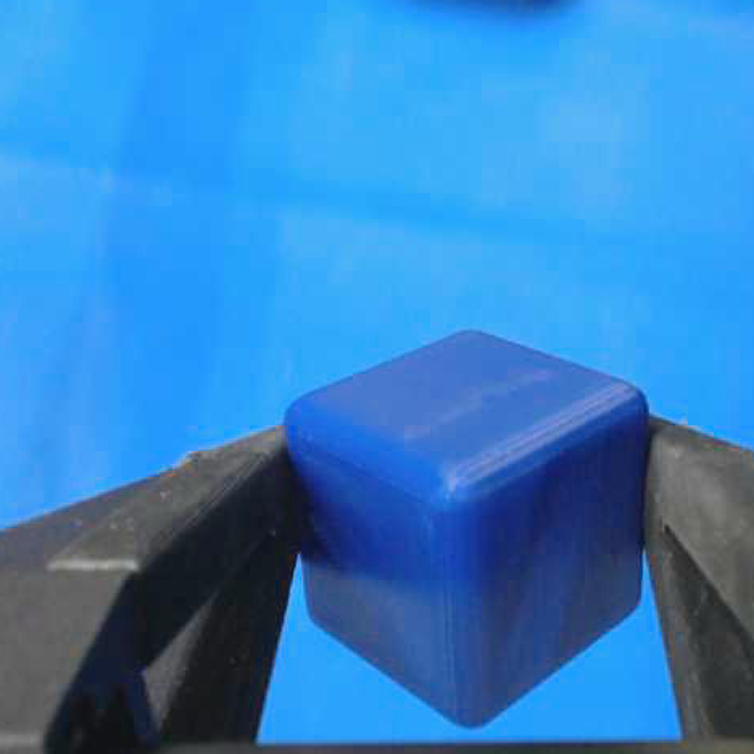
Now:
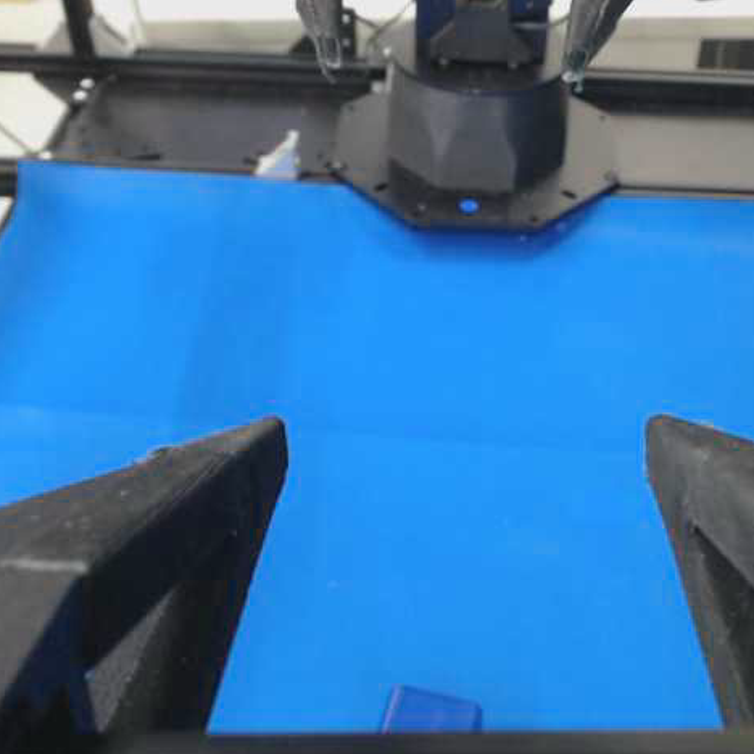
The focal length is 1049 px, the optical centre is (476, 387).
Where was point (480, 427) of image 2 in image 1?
[451, 208]
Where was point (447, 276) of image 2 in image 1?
[427, 19]
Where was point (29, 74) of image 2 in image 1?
out of view
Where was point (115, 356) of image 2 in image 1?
[42, 80]
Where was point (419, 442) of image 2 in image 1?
[383, 219]
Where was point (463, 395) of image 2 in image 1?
[435, 168]
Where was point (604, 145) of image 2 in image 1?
out of view
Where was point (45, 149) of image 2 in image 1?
out of view
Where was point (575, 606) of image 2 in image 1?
hidden
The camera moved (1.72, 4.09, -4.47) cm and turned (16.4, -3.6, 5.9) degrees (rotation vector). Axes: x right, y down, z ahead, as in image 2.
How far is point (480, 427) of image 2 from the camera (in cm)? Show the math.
Match in image 1: (451, 208)
Lens distortion: small
Corrected for the turn = (451, 208) rotated by (-16.4, 3.6, -5.9) degrees = (515, 510)
Shift in y = 510 - 427 = 83 px
Pixels from centre = 510 - 387 = 123 px
Depth = (focal length * move down - pixels from centre * move ahead) / shift = (1049 * 4.09 - 123 * (-4.47)) / 83 = (4290.41 - (-549.81)) / 83 = 4840.22 / 83 = 58.3 cm
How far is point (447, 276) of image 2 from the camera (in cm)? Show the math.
Match in image 1: (427, 19)
Lens distortion: small
Corrected for the turn = (427, 19) rotated by (-16.4, 3.6, -5.9) degrees = (474, 336)
Shift in y = 336 - 276 = 60 px
Pixels from centre = 336 - 387 = -51 px
Depth = (focal length * move down - pixels from centre * move ahead) / shift = (1049 * 4.09 - (-51) * (-4.47)) / 60 = (4290.41 - 227.97) / 60 = 4062.44 / 60 = 67.7 cm
